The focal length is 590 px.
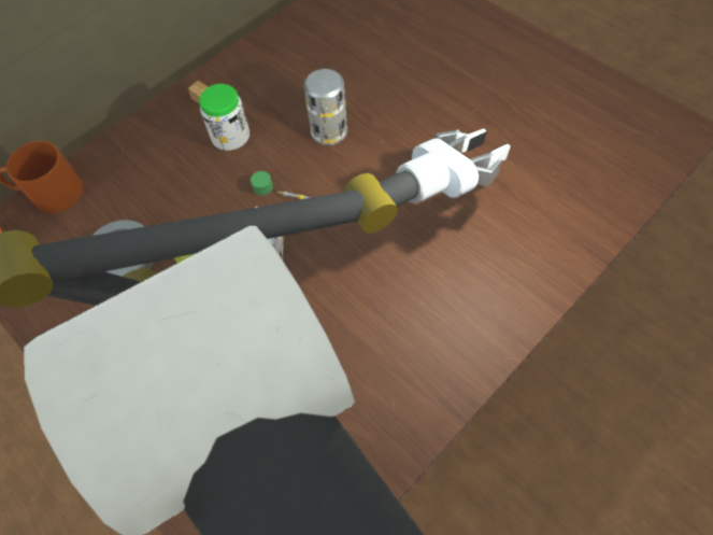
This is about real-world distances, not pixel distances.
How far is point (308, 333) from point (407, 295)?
696 millimetres

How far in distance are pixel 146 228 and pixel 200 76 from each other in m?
0.628

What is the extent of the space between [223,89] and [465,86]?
1.470ft

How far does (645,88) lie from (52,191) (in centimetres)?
106.2

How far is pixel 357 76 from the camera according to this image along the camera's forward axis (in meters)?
1.133

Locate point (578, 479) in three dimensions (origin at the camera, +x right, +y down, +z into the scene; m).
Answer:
(0.543, 0.520, 1.445)

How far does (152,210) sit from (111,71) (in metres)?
0.304

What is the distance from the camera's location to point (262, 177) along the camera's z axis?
3.260ft

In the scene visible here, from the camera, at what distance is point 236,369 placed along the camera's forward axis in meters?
0.205

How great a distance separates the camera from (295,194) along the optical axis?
994 millimetres

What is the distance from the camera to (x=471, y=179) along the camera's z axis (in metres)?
0.800

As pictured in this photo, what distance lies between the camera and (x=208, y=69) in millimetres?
1160

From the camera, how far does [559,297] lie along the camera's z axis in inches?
35.03

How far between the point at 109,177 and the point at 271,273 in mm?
933

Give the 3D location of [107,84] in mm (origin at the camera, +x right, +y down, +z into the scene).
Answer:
(-472, -346, 1099)

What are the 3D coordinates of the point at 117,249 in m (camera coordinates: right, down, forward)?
(-0.248, -0.019, 0.603)

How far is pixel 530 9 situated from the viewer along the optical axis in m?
2.285

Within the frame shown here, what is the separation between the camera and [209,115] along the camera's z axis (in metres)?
0.981
